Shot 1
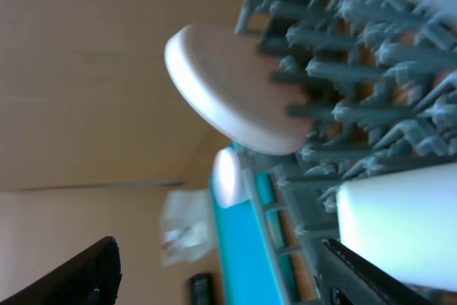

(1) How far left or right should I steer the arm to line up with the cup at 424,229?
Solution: Right 10.8 cm
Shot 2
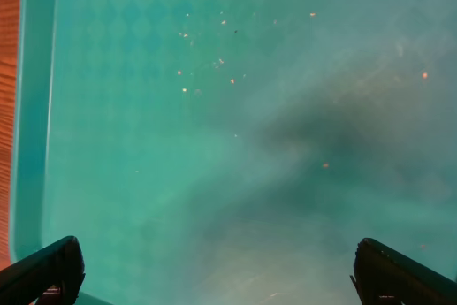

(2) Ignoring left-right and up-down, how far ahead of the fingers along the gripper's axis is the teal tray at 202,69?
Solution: 9.5 cm
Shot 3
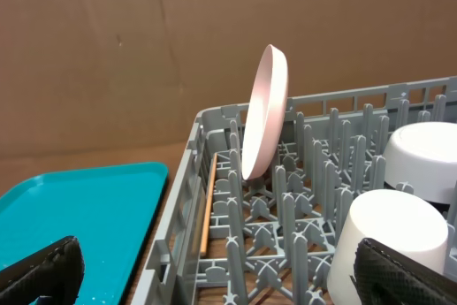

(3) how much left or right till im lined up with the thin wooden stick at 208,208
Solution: Left 1.4 cm
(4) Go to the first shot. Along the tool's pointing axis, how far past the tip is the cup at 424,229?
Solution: 4.7 cm
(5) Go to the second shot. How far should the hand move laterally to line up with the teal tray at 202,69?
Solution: Left 0.9 cm
